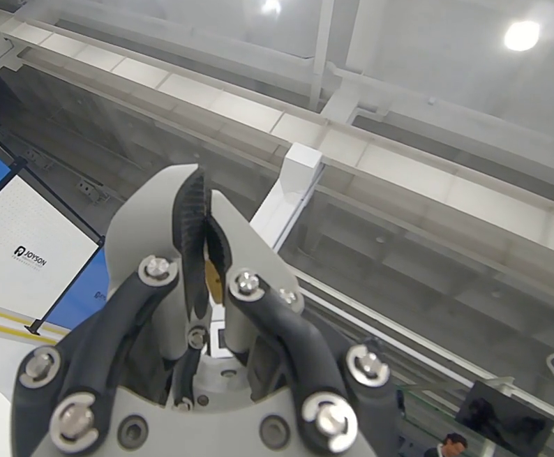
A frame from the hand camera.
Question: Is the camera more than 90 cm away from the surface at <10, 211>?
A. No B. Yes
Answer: B

